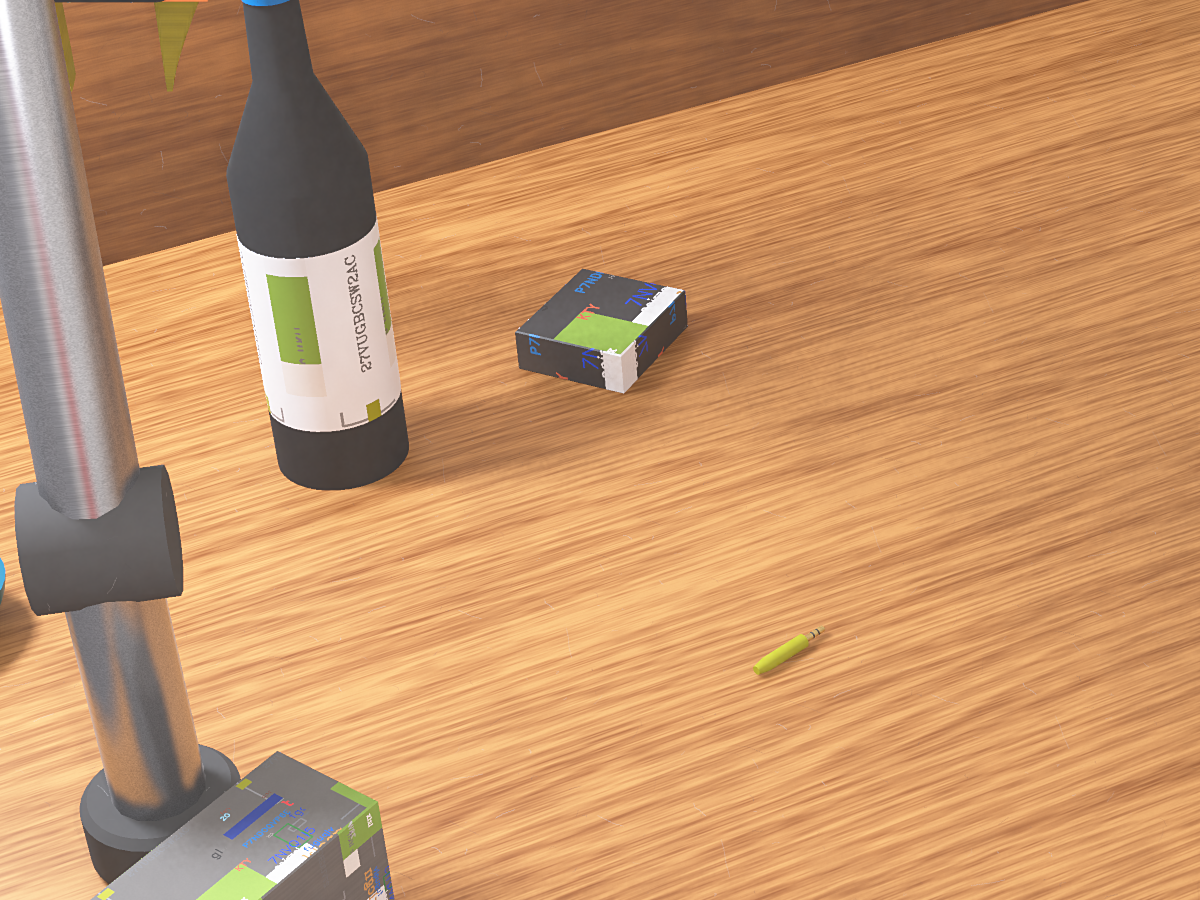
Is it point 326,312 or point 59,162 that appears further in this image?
point 326,312

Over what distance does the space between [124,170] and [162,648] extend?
71.8 centimetres

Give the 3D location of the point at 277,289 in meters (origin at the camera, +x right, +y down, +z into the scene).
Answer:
(-0.173, -0.086, 1.311)

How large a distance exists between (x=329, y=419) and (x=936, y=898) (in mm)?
458

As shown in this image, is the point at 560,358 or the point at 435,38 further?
the point at 435,38

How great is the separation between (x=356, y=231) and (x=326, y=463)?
142 mm

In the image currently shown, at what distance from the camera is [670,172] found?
1.669m

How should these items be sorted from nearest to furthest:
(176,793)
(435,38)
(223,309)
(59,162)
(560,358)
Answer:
1. (59,162)
2. (176,793)
3. (560,358)
4. (223,309)
5. (435,38)

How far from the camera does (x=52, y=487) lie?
1.020 m

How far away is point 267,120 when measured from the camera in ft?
4.171

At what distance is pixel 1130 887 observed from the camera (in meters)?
1.077

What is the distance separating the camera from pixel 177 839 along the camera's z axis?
1042 mm

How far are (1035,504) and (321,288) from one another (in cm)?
40.0

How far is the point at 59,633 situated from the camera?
50.77 inches

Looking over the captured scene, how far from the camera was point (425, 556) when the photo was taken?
52.05 inches

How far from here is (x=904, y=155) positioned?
1664mm

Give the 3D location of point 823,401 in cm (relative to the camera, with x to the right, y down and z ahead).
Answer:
(12.9, -2.8, 141.9)
